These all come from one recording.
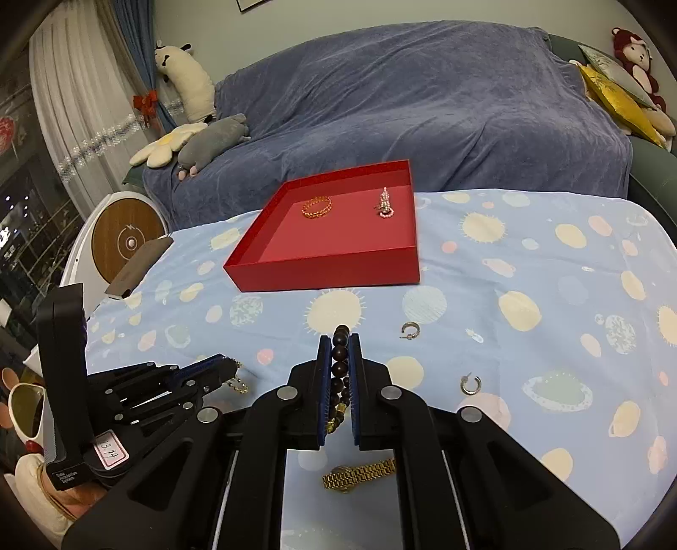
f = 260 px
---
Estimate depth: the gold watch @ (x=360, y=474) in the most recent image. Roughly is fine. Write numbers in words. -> one hundred fifty-one millimetres
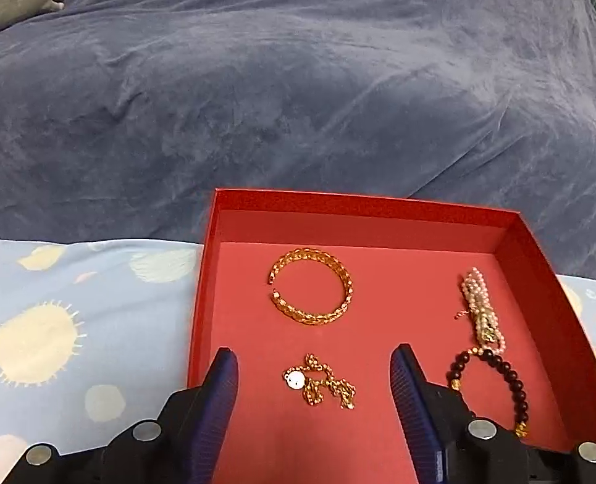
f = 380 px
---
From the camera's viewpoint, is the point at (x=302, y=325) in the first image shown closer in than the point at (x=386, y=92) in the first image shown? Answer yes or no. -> yes
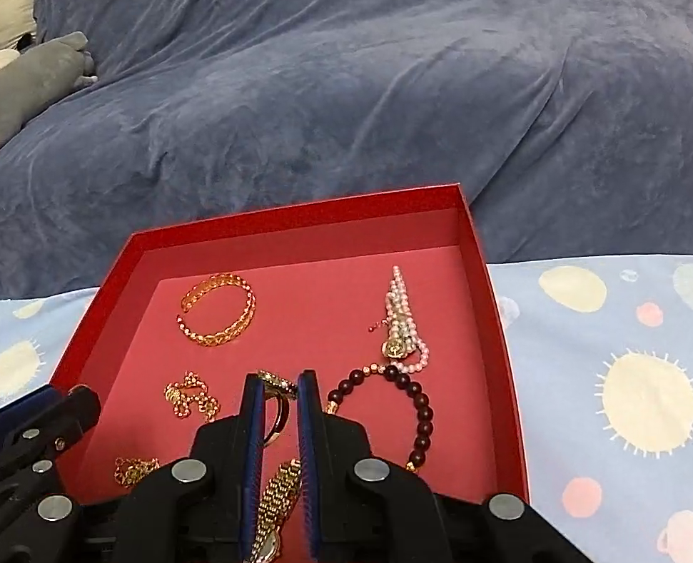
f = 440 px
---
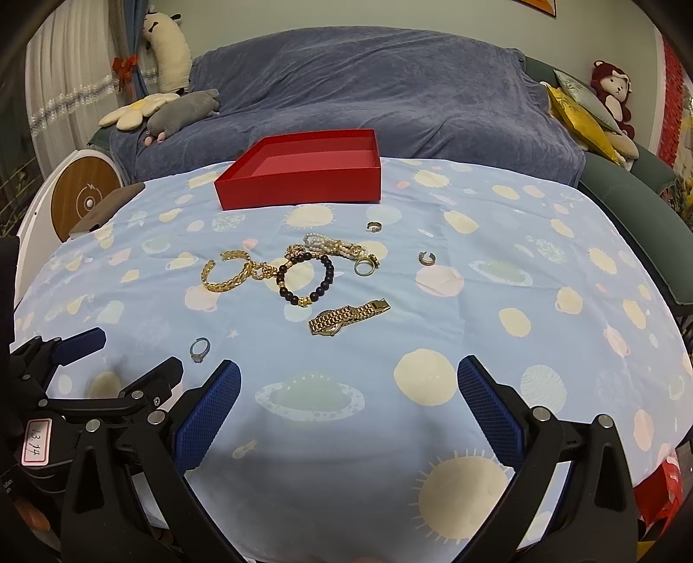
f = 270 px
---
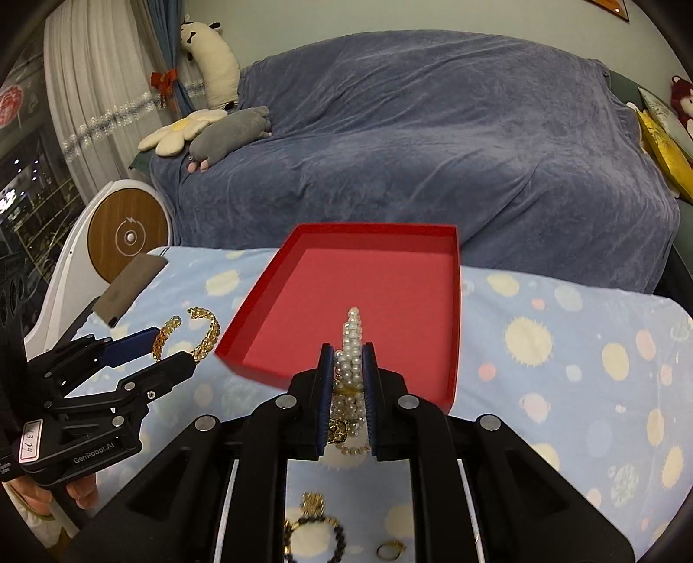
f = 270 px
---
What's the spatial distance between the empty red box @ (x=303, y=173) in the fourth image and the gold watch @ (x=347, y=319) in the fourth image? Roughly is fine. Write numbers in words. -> two hundred ten millimetres
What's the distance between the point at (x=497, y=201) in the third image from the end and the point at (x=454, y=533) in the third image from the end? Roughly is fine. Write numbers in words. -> six hundred fifty-six millimetres
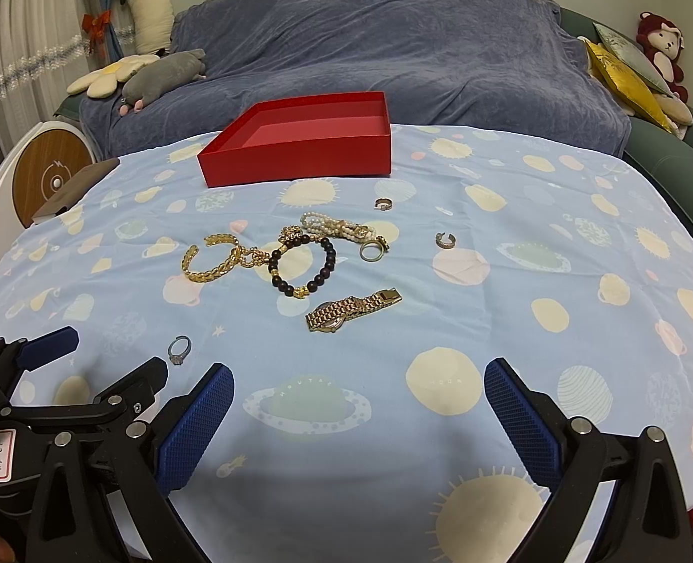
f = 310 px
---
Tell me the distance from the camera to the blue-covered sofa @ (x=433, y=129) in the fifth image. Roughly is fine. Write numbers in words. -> eight hundred twelve millimetres
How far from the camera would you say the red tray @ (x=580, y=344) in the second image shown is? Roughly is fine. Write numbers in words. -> one hundred ninety-five millimetres
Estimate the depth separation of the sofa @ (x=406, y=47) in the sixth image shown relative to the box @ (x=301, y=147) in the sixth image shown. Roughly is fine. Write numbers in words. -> six hundred forty-three millimetres
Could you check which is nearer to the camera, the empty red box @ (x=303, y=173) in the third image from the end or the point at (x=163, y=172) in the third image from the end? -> the empty red box @ (x=303, y=173) in the third image from the end
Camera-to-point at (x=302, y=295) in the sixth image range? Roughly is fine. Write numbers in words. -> two hundred thirty millimetres
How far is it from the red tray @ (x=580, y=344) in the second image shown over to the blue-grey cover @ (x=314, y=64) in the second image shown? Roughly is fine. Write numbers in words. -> five hundred seventy-five millimetres
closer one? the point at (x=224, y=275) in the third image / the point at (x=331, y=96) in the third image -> the point at (x=224, y=275) in the third image
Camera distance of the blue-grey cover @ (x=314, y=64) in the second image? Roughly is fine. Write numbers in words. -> six hundred six millimetres
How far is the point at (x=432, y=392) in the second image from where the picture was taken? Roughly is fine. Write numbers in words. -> eighty-seven millimetres
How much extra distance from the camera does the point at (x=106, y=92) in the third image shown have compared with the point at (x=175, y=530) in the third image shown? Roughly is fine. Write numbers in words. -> seven hundred eighty-five millimetres
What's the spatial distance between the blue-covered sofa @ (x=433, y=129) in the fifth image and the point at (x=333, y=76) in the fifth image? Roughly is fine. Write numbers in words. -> five hundred ninety millimetres
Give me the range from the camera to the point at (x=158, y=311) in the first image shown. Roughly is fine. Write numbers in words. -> three hundred sixty-eight millimetres
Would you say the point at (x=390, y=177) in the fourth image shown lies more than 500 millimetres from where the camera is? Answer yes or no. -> no
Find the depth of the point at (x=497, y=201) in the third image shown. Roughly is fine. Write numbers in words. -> six hundred sixty-two millimetres
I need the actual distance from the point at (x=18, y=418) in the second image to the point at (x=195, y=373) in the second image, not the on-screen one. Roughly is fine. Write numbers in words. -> one hundred twenty millimetres
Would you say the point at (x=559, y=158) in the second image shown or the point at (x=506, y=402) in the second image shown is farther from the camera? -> the point at (x=559, y=158) in the second image shown
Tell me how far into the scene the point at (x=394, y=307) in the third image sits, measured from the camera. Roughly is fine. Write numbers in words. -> two hundred fifty millimetres
